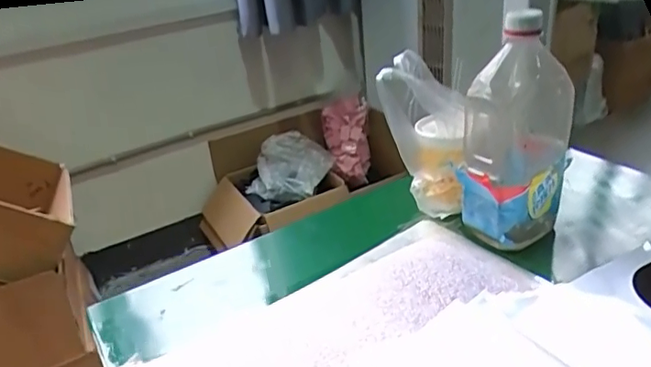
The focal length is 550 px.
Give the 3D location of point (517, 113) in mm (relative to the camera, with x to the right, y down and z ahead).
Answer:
(168, -61, 478)

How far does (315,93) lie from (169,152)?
0.68 meters

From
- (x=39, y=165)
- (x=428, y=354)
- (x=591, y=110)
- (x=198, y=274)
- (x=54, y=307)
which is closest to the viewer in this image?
(x=428, y=354)

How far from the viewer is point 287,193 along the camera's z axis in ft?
6.17

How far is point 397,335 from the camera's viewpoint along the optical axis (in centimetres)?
43.6

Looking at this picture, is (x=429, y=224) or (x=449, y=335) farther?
(x=429, y=224)

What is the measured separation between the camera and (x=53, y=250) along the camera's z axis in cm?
121.9

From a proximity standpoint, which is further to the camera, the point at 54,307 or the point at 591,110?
the point at 591,110

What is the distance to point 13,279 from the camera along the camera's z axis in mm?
1192

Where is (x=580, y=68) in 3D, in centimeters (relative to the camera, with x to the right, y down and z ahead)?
(106.3, -47.9, 227.4)

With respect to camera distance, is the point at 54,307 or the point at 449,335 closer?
the point at 449,335

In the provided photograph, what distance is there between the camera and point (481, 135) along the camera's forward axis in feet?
1.69

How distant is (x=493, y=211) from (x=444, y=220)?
0.284 ft

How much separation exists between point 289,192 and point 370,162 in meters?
0.38

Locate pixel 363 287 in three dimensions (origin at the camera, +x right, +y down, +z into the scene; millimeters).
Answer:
(34, 94, 492)

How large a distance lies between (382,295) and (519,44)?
24.7cm

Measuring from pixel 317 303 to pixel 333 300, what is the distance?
18 millimetres

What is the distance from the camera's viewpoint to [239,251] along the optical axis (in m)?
0.60

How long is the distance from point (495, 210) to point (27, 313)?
1.11 m

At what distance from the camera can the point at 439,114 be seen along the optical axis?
58.6 centimetres

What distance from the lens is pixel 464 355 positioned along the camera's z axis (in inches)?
15.35

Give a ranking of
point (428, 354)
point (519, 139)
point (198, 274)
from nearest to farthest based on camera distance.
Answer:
point (428, 354)
point (519, 139)
point (198, 274)

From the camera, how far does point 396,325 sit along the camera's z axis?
1.468ft
